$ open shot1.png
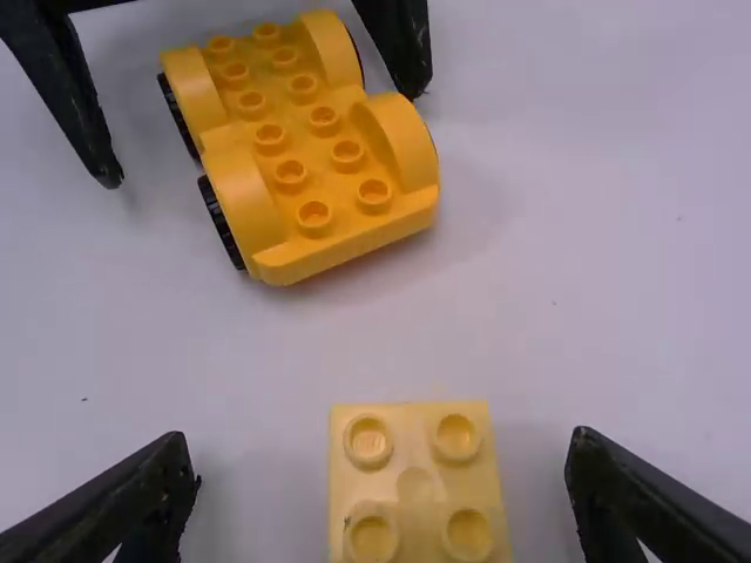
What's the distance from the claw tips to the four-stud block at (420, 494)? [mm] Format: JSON {"estimate_mm": 14}
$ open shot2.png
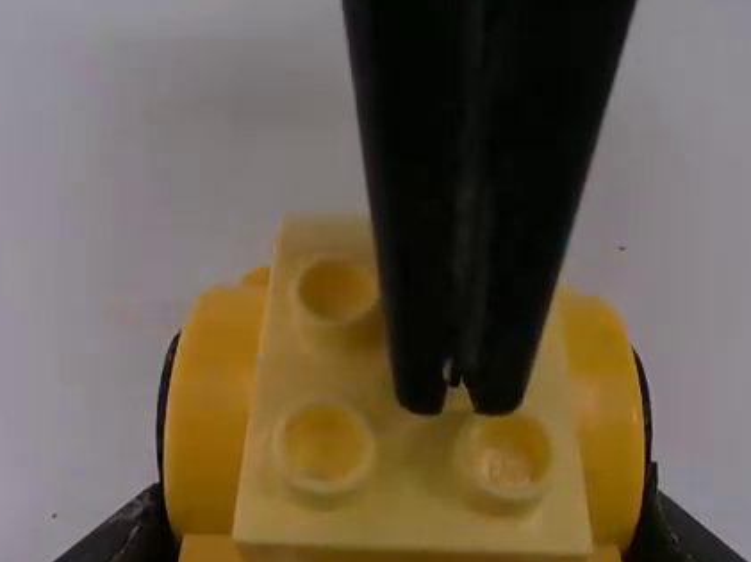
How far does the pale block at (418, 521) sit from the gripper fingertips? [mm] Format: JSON {"estimate_mm": 34}
